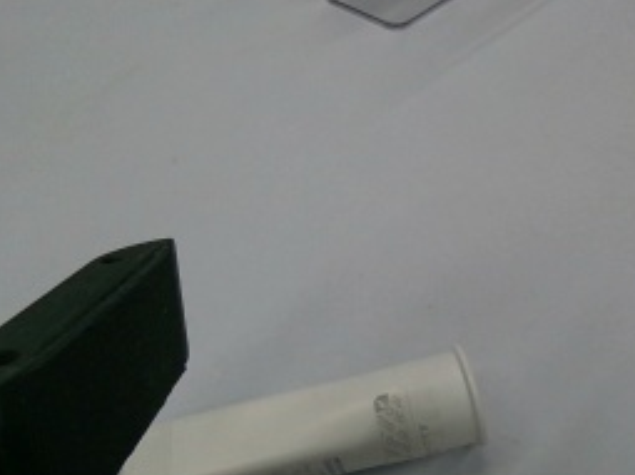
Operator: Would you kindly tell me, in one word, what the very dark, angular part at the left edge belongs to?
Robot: Gripper
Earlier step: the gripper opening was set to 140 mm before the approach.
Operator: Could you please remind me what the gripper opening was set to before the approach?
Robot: The gripper opening was set to 140 mm.
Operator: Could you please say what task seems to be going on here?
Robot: The robot may be getting ready to pick up or move an item on the surface, though the exact task isn't clear.
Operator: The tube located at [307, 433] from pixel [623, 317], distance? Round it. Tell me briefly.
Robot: Best guess: 10 cm.
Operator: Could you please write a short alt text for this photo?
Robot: A dark gripper finger and a white cylindrical item are seen over a pale, plain surface.
